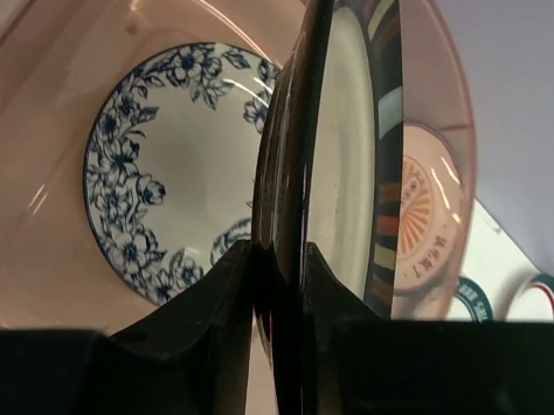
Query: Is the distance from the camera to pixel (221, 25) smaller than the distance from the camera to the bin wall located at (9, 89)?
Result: no
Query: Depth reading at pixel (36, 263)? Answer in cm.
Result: 32.7cm
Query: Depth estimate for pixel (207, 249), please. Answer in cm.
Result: 37.1cm
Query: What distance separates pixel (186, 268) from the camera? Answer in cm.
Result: 36.0cm
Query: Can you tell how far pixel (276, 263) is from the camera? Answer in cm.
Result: 11.3cm
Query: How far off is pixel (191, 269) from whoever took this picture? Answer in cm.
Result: 36.3cm
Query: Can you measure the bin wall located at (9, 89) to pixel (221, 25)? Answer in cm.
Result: 17.5cm
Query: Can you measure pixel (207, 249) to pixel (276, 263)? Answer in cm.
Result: 26.4cm
